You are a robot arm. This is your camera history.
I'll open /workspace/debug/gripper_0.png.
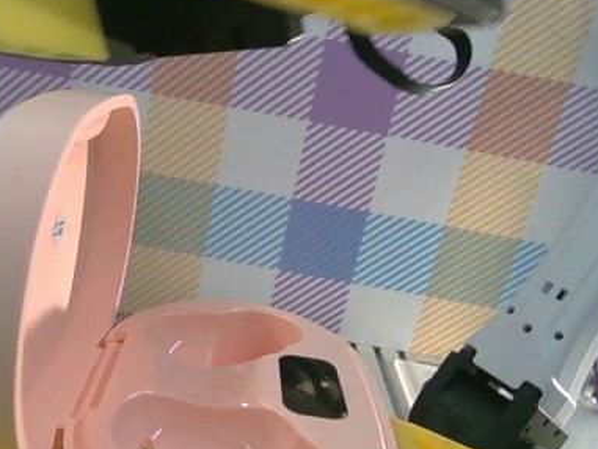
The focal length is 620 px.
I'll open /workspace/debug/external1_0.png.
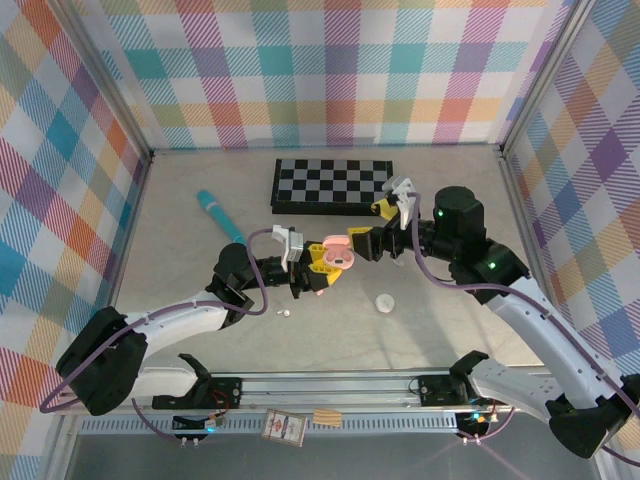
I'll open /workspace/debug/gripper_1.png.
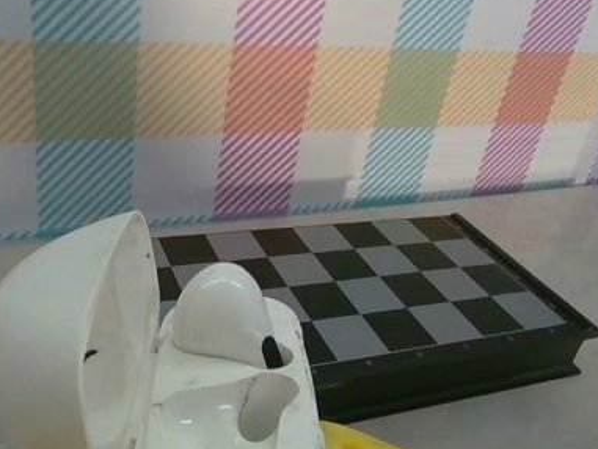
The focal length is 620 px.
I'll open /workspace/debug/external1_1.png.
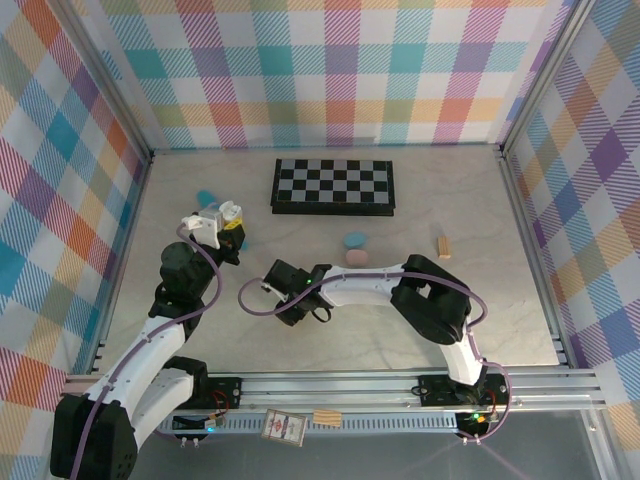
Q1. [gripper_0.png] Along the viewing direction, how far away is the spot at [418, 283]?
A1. Maybe 738 millimetres.

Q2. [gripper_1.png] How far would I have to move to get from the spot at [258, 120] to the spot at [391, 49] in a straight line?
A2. Roughly 157 millimetres.

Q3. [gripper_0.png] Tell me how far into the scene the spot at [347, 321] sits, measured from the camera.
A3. Approximately 746 millimetres.

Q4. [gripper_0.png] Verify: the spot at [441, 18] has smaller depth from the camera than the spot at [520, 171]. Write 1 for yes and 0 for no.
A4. 1

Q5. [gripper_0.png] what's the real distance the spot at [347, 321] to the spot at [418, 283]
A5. I get 93 millimetres.

